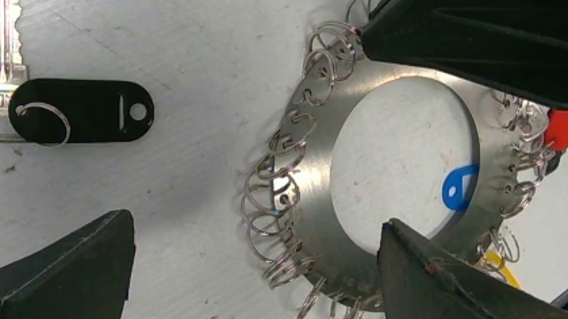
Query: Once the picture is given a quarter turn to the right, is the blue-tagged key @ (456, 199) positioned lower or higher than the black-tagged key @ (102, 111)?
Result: lower
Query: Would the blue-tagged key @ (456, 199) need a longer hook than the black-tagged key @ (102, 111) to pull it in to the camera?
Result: yes
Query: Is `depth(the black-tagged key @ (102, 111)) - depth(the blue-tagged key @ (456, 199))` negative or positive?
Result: negative
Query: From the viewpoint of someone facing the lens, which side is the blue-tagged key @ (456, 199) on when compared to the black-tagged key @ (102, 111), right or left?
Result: left
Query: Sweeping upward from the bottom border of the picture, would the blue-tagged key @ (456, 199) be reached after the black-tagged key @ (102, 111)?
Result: no
